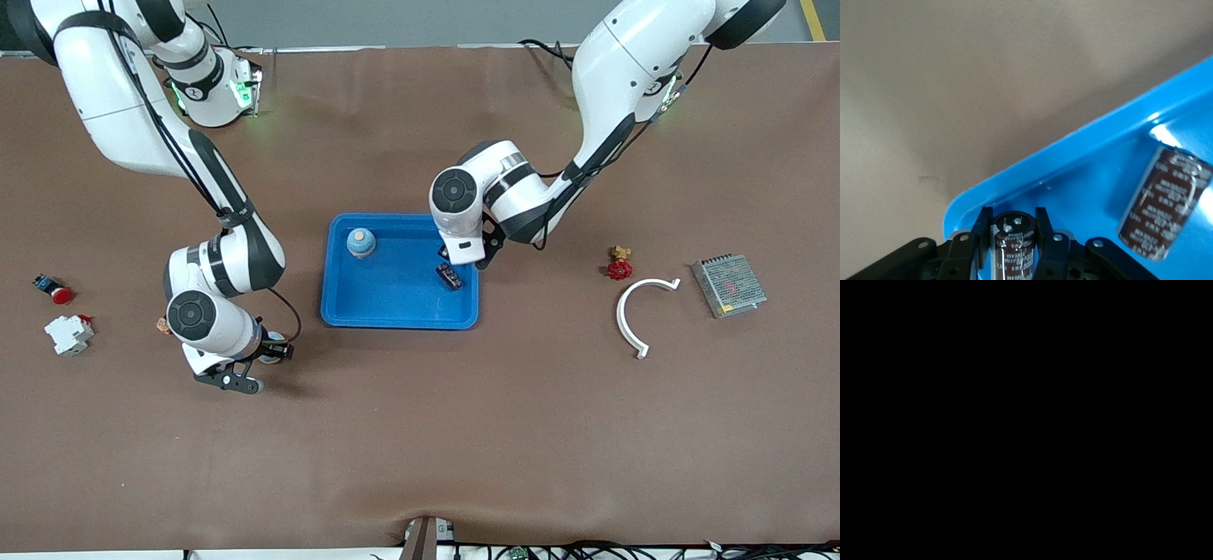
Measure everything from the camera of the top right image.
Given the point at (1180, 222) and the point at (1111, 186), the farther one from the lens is the point at (1111, 186).
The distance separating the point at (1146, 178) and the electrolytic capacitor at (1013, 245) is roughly 82 millimeters.
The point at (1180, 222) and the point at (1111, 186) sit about 41 millimeters from each other.
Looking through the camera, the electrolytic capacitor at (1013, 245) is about 125 millimeters away.
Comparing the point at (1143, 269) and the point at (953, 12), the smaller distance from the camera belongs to the point at (1143, 269).
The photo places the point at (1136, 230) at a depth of 123 millimeters.
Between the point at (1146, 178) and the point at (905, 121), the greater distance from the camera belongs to the point at (905, 121).
